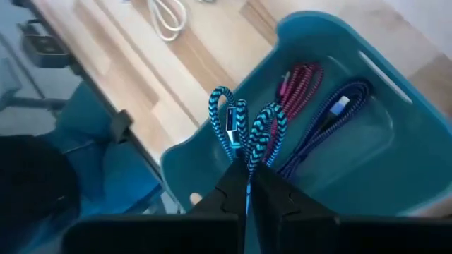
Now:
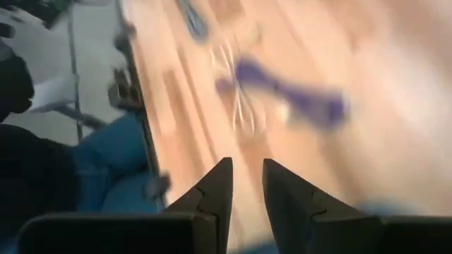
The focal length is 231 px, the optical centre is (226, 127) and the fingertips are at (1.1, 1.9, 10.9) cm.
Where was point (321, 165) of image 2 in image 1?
[247, 27]
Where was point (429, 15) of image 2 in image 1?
out of view
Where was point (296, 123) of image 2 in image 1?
out of view
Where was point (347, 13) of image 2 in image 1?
out of view
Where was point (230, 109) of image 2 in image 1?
[147, 13]
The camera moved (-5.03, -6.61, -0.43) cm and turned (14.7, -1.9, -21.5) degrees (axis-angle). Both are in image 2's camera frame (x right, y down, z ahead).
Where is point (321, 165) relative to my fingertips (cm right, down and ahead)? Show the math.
Match in image 1: (247, 27)
Lens distortion: small
With the camera's turn undone = (247, 27) rotated by (-14.7, 1.9, 21.5) degrees = (275, 105)
Shift in y = 105 - 165 = -60 px
Pixels from centre = 105 - 127 = -22 px
Depth = (focal length × move down - pixels from centre × move ahead) / shift = (231 × (-6.61) - (-22) × (-0.43)) / (-60) = (-1526.91 - 9.46) / (-60) = -1536.37 / (-60) = 25.6 cm
Right of the camera = (x - centre x) × depth / focal length = (321 - 226) × 25.6 / 231 = 10.5 cm
Down from the camera = (y - centre y) × depth / focal length = (165 - 127) × 25.6 / 231 = 4.2 cm
From the fingertips = (right, down, depth) - fingertips = (10.5, 4.2, 25.6) - (1.1, 1.9, 10.9) = (9.4, 2.3, 14.7) cm
Between the fingers? no
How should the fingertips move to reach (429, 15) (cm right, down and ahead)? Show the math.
Match in image 1: out of view, so can't triangulate
Depth by eye ≈ 22.9 cm
Right of the camera ≈ 20.4 cm
Down from the camera ≈ -11.2 cm
From the fingertips = (right, down, depth) - fingertips = (20.4, -11.2, 22.9) - (1.1, 1.9, 10.9) = (19.3, -13.1, 12.0) cm
Between the fingers? no
